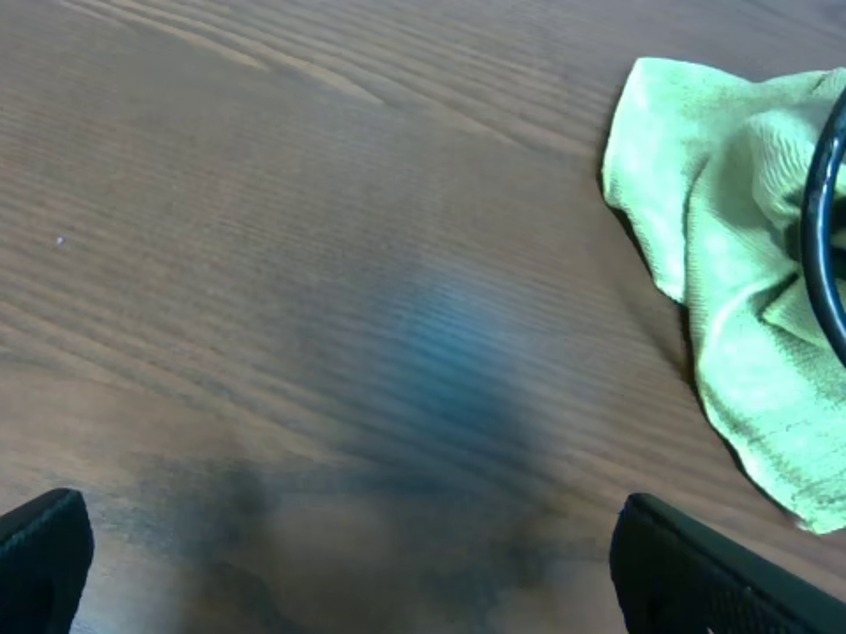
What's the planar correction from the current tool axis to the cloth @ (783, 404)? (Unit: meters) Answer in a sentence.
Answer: Move the gripper 0.178 m to the right and 0.061 m down.
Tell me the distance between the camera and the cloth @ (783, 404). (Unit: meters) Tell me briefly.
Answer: Roughly 0.230 m.
